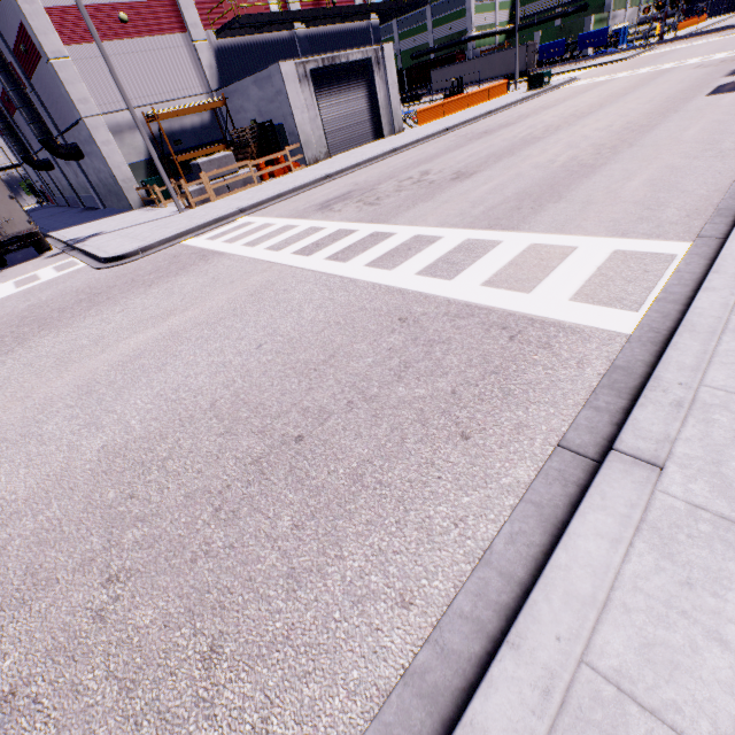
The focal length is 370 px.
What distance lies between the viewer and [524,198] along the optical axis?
9.29 metres

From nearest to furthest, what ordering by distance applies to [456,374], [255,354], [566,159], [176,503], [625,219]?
[176,503] → [456,374] → [255,354] → [625,219] → [566,159]

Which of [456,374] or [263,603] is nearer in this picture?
[263,603]

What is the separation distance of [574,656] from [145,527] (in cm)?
369

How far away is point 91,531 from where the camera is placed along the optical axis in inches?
147

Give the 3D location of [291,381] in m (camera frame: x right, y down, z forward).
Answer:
(-1.05, 0.20, 5.07)

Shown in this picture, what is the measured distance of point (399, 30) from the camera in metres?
70.7

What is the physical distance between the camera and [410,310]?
19.5 ft

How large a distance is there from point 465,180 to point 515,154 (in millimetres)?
3280

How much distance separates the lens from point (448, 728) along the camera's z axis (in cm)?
201

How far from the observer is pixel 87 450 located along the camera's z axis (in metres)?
4.81

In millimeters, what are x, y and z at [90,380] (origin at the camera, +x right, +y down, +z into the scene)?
(-4823, 230, 6391)

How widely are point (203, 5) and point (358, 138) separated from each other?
39.4 ft

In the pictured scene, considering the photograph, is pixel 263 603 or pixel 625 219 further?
pixel 625 219

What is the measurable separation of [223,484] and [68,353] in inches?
243

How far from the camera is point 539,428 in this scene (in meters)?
3.55

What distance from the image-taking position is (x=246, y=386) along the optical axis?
521 centimetres

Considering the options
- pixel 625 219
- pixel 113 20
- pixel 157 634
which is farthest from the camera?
pixel 113 20

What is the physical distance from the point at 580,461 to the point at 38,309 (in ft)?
45.6

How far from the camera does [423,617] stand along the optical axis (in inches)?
99.0

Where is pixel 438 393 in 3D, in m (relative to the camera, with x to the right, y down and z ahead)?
(0.82, 0.30, 4.26)

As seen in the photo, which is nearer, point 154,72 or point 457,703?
point 457,703

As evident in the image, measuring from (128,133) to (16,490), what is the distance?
25255 millimetres
